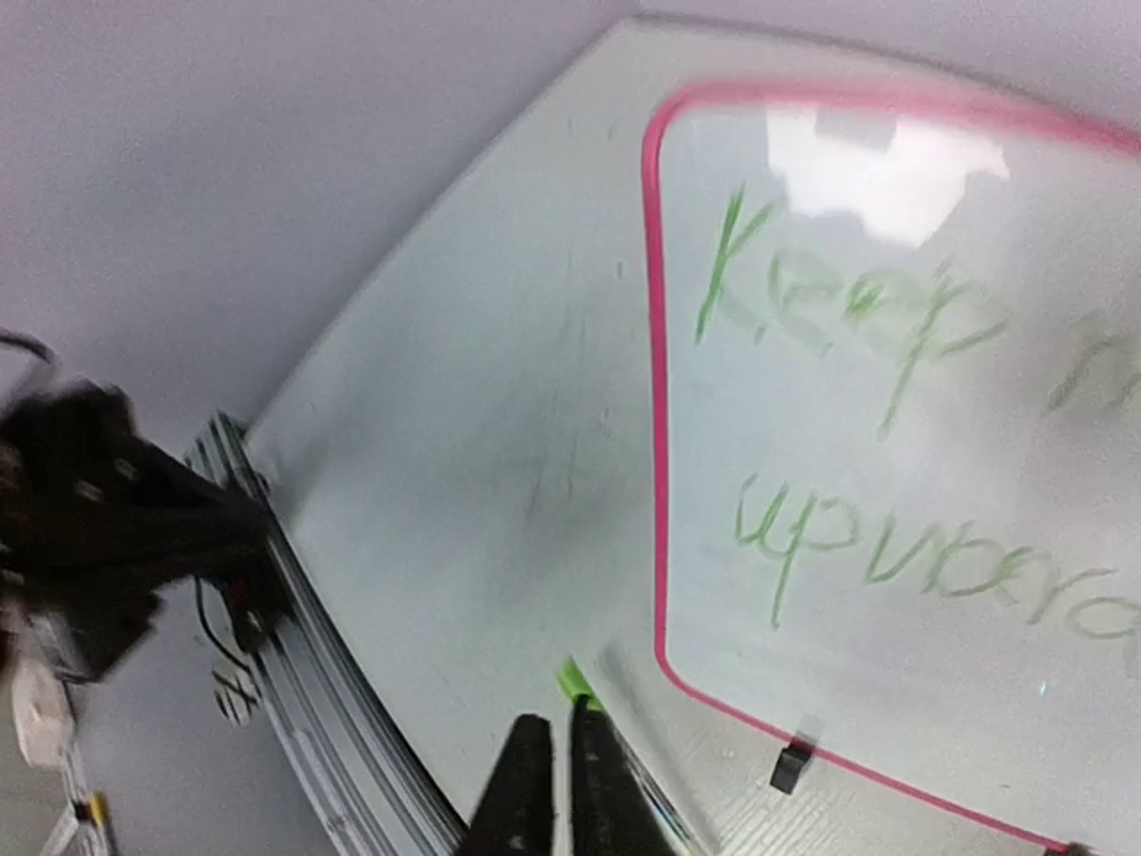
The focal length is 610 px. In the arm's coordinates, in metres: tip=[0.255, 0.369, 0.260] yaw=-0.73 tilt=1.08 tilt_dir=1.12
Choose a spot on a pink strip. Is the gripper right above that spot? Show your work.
Pink strip: at (976, 111)
Spot straight below the gripper: (774, 743)
Offset right in the image ≈ 0.110 m
Offset up in the image ≈ 0.115 m
Image right, in the arm's axes = (cos(yaw), sin(yaw)) = (cos(-0.73), sin(-0.73)) = (0.745, -0.667)
Image up, in the arm's axes = (-sin(yaw), cos(yaw)) = (0.667, 0.745)
Move = offset right * image right + offset up * image up = 0.110 * (0.745, -0.667) + 0.115 * (0.667, 0.745) = (0.159, 0.012) m
New position = tip + move = (0.255, 0.369) + (0.159, 0.012) = (0.414, 0.381) m
Distance to move = sqrt(0.159^2 + 0.012^2) = 0.159 m
Lined up (within 0.02 m)? 0.159 >= 0.02, so no
